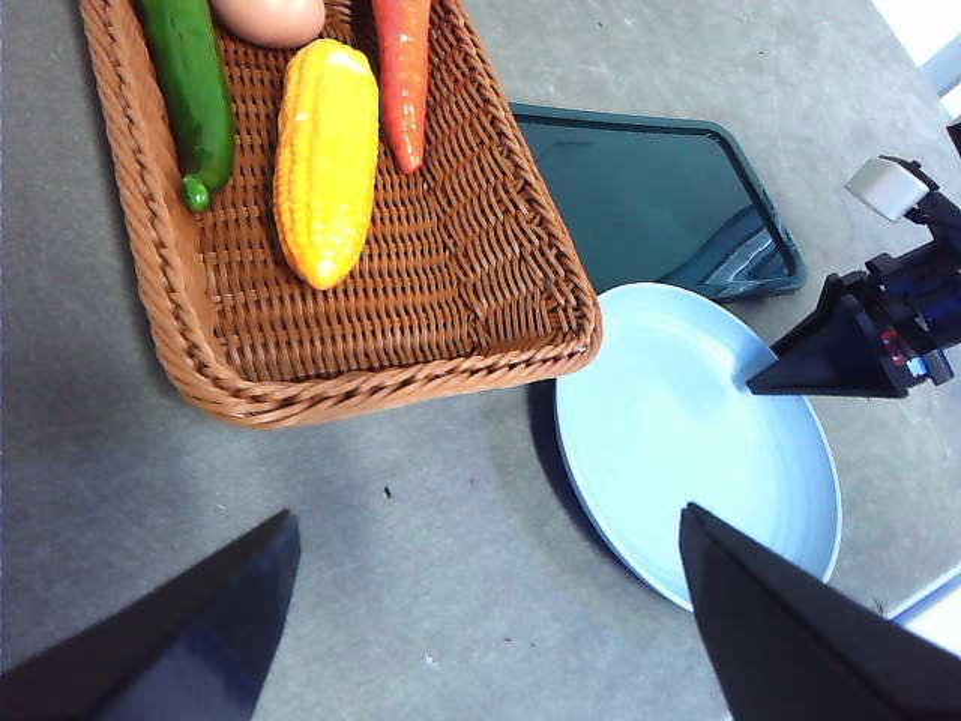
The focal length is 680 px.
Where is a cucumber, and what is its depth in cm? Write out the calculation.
Position in the image: (192, 93)
Edges: (167, 106), (228, 91)
Size in pixels = sqrt((228 - 167)^2 + (106 - 91)^2) = 63 px
Real size: about 2.8 cm
Depth = focal length * real size / size in pixels = 680 * 2.8 / 63 = 30.2 cm
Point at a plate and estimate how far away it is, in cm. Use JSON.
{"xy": [676, 436], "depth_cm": 41.0}
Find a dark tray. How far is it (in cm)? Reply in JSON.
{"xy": [646, 197], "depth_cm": 50.4}
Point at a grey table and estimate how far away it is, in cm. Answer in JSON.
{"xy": [182, 497], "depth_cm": 27.1}
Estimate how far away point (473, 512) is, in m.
0.327
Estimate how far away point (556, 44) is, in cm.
54.6
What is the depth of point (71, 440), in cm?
26.2
